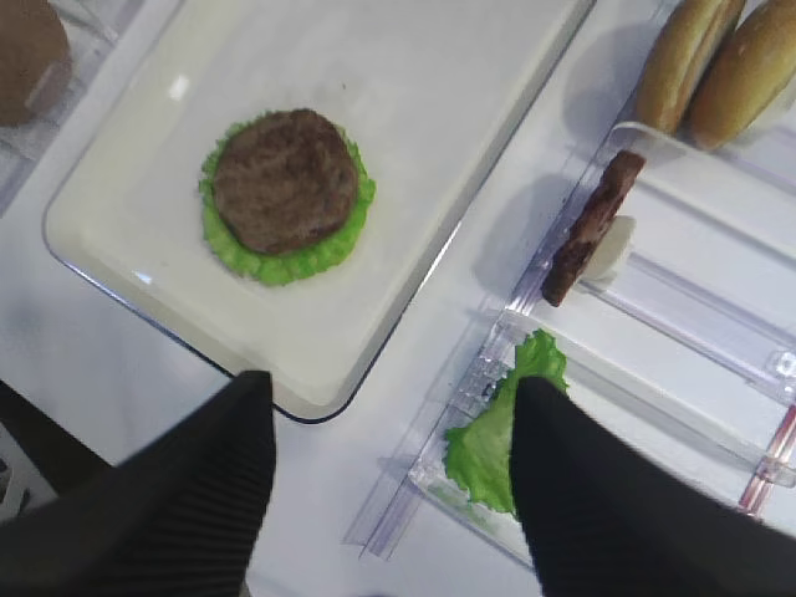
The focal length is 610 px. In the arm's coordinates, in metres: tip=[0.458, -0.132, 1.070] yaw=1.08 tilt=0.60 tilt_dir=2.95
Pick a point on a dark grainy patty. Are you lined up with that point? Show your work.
Dark grainy patty: at (286, 183)
Where the gripper would land if lowered straight down: (480, 398)
Offset right in the image ≈ -0.114 m
Offset up in the image ≈ 0.131 m
Image right, in the arm's axes = (cos(yaw), sin(yaw)) = (cos(1.08), sin(1.08)) = (0.471, 0.882)
Image up, in the arm's axes = (-sin(yaw), cos(yaw)) = (-0.882, 0.471)
Move = offset right × image right + offset up × image up = -0.114 × (0.471, 0.882) + 0.131 × (-0.882, 0.471) = (-0.169, -0.039) m
Goal = tip + move = (0.458, -0.132) + (-0.169, -0.039) = (0.289, -0.171) m
Distance to move = √((-0.169)² + (-0.039)²) = 0.173 m
Lined up (within 0.02 m)? 0.173 ≥ 0.02, so no
